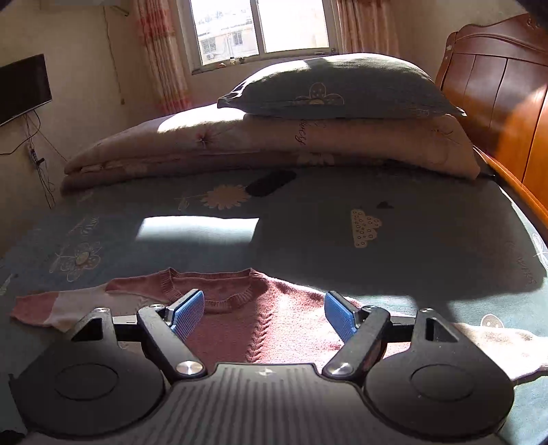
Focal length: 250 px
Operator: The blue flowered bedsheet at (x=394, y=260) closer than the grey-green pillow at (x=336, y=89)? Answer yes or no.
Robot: yes
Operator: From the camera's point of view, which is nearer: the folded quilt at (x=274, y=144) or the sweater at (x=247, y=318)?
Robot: The sweater is closest.
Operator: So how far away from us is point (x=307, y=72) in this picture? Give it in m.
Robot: Approximately 0.637 m.
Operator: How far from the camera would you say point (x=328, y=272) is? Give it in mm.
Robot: 441 mm, roughly.
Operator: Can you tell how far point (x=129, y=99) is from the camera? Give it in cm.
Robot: Roughly 207.2 cm.
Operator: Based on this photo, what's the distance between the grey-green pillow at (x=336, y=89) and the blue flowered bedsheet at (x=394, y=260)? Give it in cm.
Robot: ~49.0 cm
